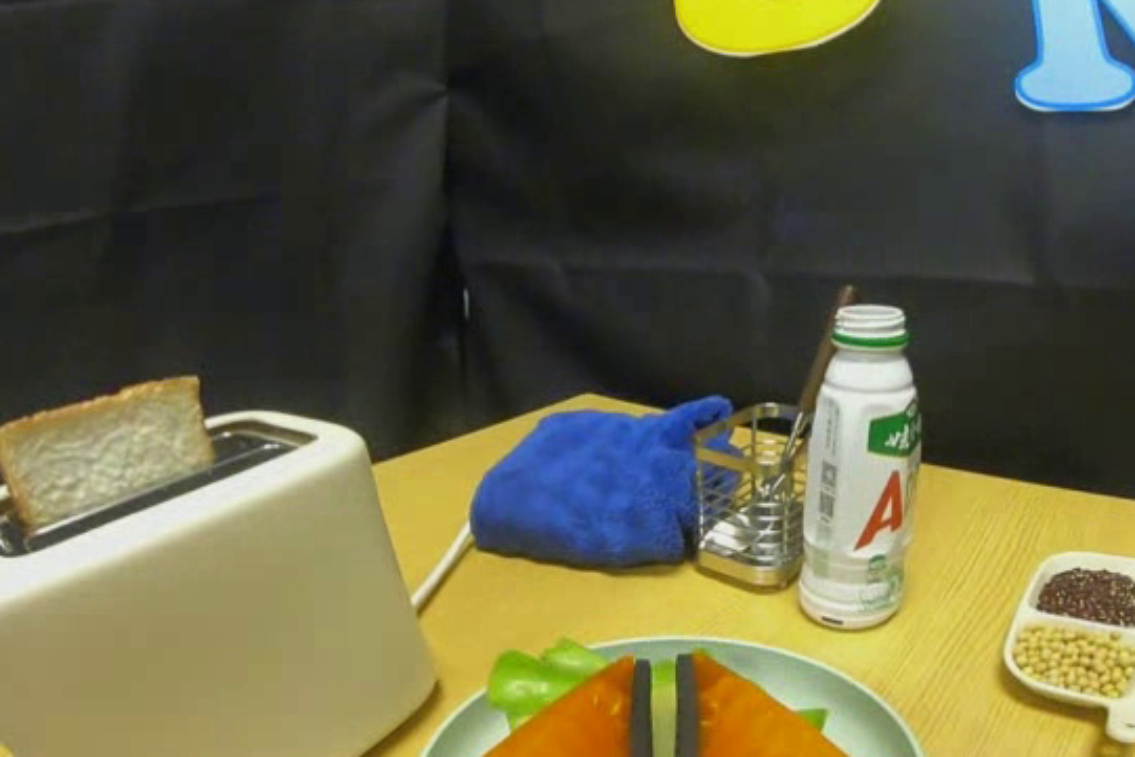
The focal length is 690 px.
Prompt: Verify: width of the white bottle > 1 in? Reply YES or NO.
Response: YES.

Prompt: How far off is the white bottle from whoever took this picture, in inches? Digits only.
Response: 13.4

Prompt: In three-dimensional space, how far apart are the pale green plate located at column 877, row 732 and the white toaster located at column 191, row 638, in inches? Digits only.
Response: 10.7

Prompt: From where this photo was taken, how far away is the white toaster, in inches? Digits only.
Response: 7.2

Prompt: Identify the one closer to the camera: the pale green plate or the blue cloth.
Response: pale green plate

